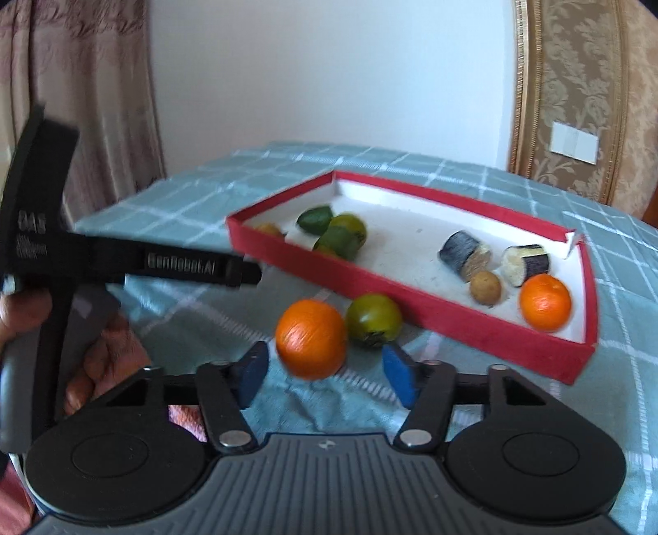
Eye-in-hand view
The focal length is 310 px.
In the real scene, the green fruit at [373, 320] and the red tray at [452, 325] are separated by 0.052 metres, point to point.
In the comparison between the red tray at [452, 325] and pixel [459, 84], the closer to the camera is the red tray at [452, 325].
Pixel [104, 308] lies at roughly 0.145 metres from the camera.
Measured in 3D, the distance from pixel [104, 308] to pixel [512, 382] is 0.198 metres.
The straight-line distance between pixel [290, 103] and pixel [148, 85] is 0.591 metres.
The camera is separated from the green fruit at [373, 320] by 0.175 metres.
